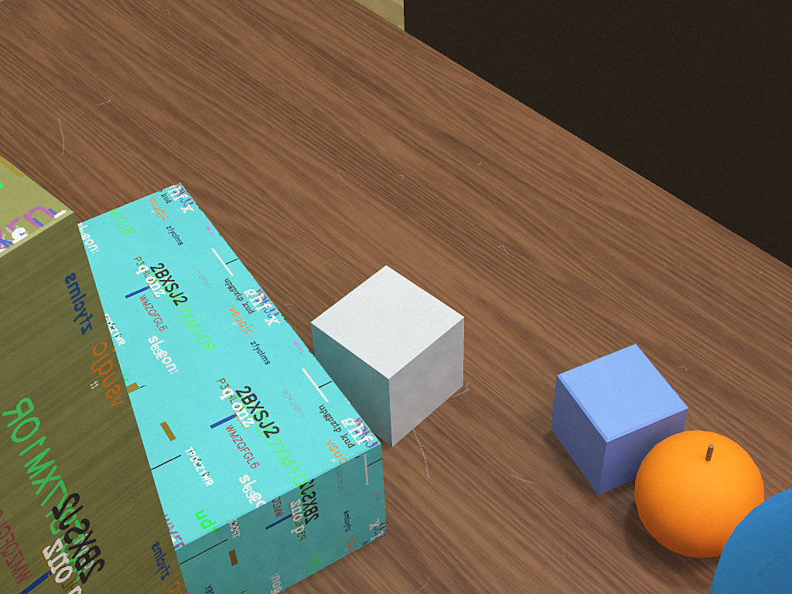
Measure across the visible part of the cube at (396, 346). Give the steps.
Actual size ≈ 7.7 cm
Opposite edges: (353, 290), (440, 403)
Size in the image = sqrt((440 - 353)^2 + (403 - 290)^2) = 143 px
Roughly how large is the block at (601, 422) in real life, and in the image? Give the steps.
Actual size ≈ 6.3 cm
Opposite edges: (565, 448), (664, 378)
Size in the image = sqrt((664 - 565)^2 + (448 - 378)^2) = 121 px
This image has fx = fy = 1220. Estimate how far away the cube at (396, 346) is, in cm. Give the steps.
Depth = focal length * actual size / size in the image = 1220 * 7.7 / 143 = 65.7 cm
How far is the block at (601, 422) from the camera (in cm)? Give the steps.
Depth = focal length * actual size / size in the image = 1220 * 6.3 / 121 = 63.5 cm
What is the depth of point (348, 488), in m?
0.559
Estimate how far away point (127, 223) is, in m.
0.654
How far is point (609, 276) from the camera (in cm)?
72.3
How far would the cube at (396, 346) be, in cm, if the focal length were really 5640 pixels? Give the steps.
Depth = focal length * actual size / size in the image = 5640 * 7.7 / 143 = 303.7 cm
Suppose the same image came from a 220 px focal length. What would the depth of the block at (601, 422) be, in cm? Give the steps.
Depth = focal length * actual size / size in the image = 220 * 6.3 / 121 = 11.5 cm
